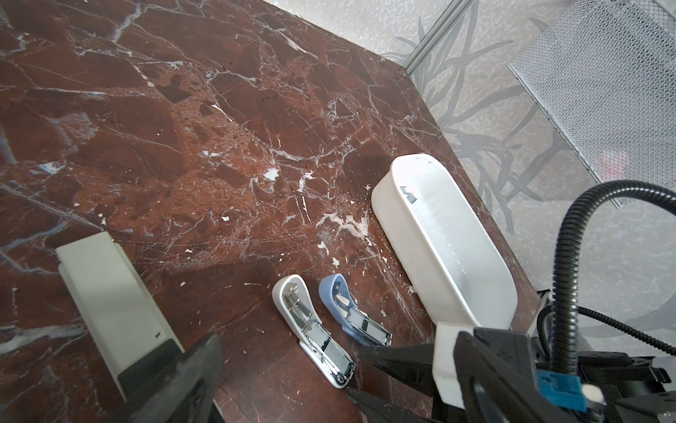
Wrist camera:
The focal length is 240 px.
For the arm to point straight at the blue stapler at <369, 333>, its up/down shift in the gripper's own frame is 5 inches down.
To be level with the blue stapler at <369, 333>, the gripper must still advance 4 inches.
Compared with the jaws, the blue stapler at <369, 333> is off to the right.
